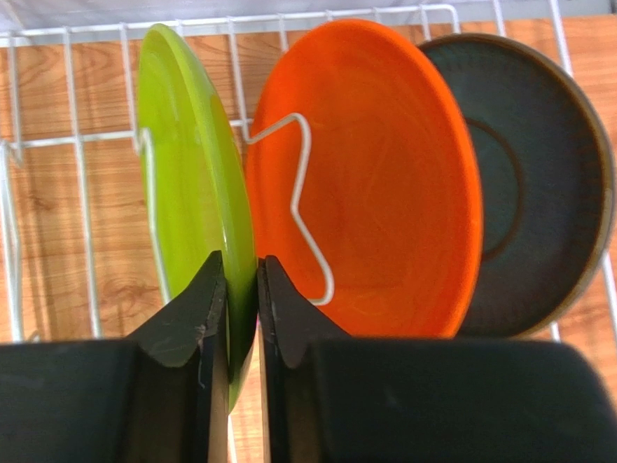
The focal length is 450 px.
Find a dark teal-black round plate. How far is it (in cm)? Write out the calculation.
Pixel: (532, 118)
Endpoints: (508, 39), (545, 325)
Apparent size = √((545 - 508)² + (325 - 39)²) = 288 px
Physical size ≈ 11.0 cm
Depth = focal length · physical size / apparent size = 450 · 11.0 / 288 = 17.2 cm
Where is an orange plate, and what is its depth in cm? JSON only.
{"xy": [392, 187], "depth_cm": 16.6}
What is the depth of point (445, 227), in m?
0.143
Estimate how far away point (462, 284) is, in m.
0.135
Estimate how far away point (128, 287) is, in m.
0.252
